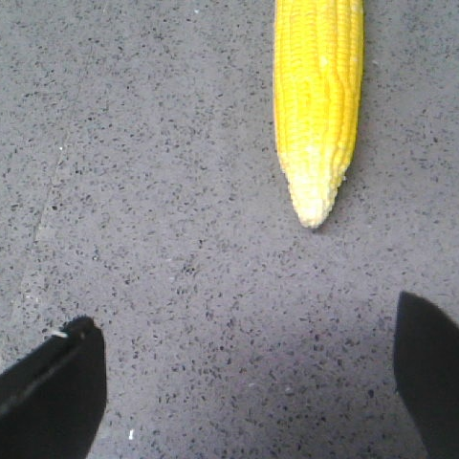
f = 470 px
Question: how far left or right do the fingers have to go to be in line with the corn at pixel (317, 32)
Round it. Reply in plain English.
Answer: That's 0.03m to the right.

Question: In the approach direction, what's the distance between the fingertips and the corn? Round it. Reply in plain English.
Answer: 0.17m from the fingertips.

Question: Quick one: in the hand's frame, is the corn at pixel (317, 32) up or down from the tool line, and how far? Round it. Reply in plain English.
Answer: It's 0.07m up in the gripper's frame.

